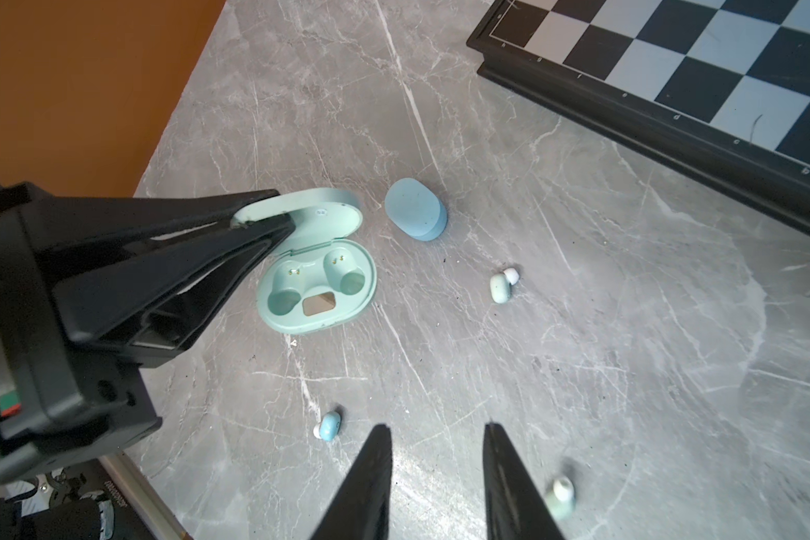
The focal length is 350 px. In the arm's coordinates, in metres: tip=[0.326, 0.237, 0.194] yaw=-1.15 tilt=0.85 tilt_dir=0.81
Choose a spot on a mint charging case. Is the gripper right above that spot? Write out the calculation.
Mint charging case: at (318, 281)
Where the gripper would land: (530, 387)
Offset right in the image ~ -0.078 m
Offset up in the image ~ 0.054 m
Image right, in the arm's axes = (cos(yaw), sin(yaw)) = (cos(-1.15), sin(-1.15)) = (0.408, -0.913)
Image up, in the arm's axes = (-sin(yaw), cos(yaw)) = (0.913, 0.408)
Move = offset right * image right + offset up * image up = -0.078 * (0.408, -0.913) + 0.054 * (0.913, 0.408) = (0.017, 0.093) m
New position = tip + move = (0.326, 0.237) + (0.017, 0.093) = (0.343, 0.330) m
Length of the move = sqrt(0.017**2 + 0.093**2) = 0.095 m
Lined up (within 0.02 m)? 0.095 >= 0.02, so no
